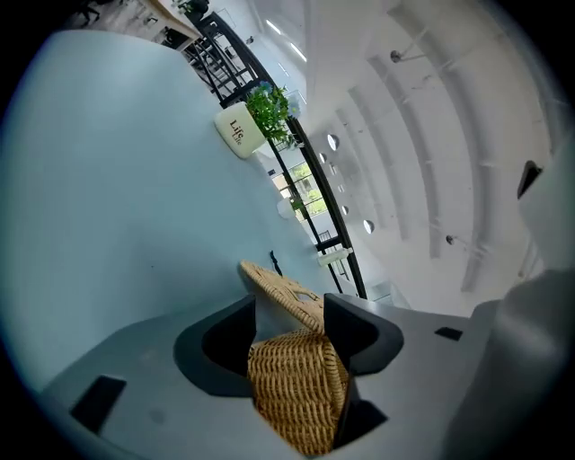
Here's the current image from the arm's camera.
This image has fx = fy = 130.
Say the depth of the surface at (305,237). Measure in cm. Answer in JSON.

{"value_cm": 71.0}

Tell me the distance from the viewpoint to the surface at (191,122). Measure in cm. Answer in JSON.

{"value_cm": 16.0}

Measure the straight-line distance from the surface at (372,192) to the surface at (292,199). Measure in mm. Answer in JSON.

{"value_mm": 5515}

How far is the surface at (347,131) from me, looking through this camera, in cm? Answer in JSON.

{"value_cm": 405.4}

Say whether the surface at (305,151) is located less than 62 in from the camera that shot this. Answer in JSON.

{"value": true}

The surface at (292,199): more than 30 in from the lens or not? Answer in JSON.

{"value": false}

